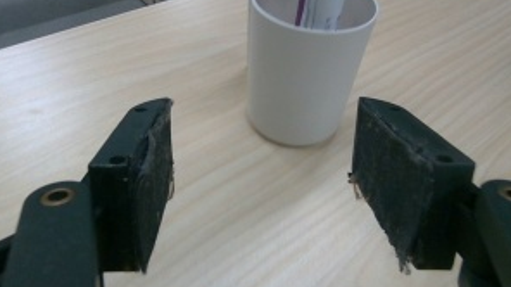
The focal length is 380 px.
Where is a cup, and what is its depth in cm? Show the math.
Pixel: (304, 59)
Endpoints: (249, 50), (355, 71)
Apparent span = √((355 − 249)² + (71 − 50)²) = 108 px
True span ≈ 6.9 cm
Depth = focal length × true span / apparent span = 380 × 6.9 / 108 = 24.3 cm
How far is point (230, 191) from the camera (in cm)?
23.4
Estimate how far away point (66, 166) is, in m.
0.24
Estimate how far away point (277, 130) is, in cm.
26.1
